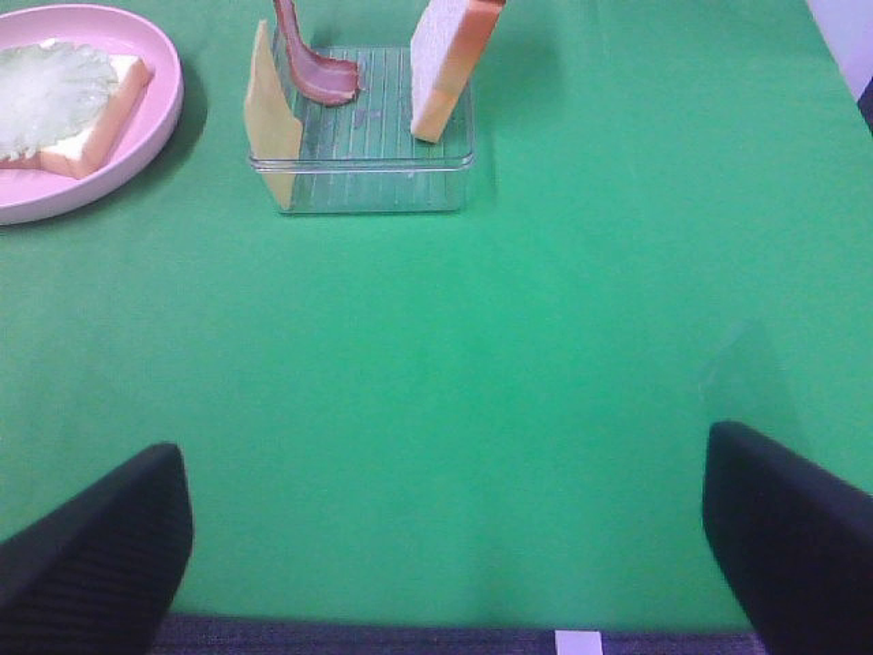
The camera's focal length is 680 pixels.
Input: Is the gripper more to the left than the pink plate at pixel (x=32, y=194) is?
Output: No.
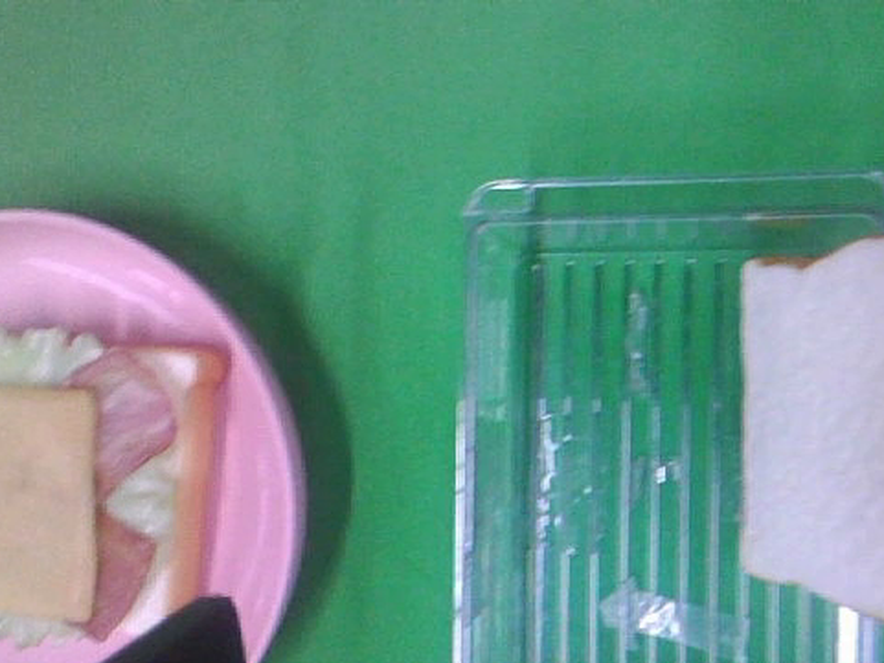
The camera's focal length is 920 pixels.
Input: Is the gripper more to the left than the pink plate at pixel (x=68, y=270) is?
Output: No.
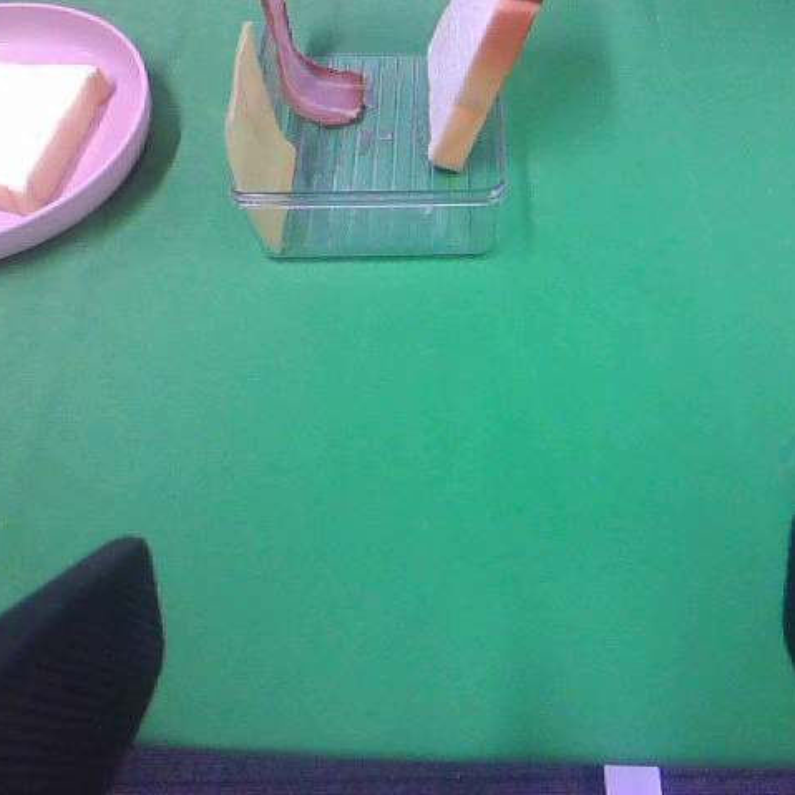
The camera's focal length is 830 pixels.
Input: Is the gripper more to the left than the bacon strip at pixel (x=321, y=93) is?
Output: No.
